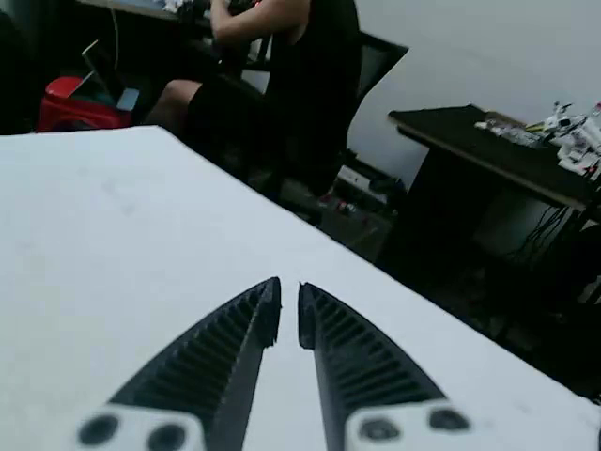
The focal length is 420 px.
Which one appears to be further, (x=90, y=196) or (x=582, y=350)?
(x=582, y=350)

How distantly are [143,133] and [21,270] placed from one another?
0.286 metres

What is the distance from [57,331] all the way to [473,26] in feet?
7.186

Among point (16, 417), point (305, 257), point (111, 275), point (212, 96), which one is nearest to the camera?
point (16, 417)

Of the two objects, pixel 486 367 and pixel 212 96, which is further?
pixel 212 96

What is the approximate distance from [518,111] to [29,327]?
218.4cm

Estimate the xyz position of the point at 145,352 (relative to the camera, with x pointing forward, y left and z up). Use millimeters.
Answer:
(293, 114, -88)

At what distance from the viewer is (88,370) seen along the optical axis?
0.864ft

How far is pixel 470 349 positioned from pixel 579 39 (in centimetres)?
195.2

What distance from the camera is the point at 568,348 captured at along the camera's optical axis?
6.170 feet

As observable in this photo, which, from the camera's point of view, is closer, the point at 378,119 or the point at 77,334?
the point at 77,334

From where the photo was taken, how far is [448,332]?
1.391 ft

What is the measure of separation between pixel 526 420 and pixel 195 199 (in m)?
0.376

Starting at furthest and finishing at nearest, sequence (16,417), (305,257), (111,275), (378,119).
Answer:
(378,119) > (305,257) > (111,275) > (16,417)

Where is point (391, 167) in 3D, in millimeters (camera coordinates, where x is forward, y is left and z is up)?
(2420, -466, 332)

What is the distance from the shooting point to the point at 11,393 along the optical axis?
23.4cm

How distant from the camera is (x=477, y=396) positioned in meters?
0.365

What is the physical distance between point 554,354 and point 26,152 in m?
2.150

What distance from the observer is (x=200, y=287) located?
14.22 inches

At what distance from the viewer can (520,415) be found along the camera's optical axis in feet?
1.172

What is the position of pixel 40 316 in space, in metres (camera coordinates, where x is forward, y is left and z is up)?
(0.281, 0.178, -0.060)

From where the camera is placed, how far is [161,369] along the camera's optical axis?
0.297ft

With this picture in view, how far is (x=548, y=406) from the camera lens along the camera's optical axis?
37.1cm
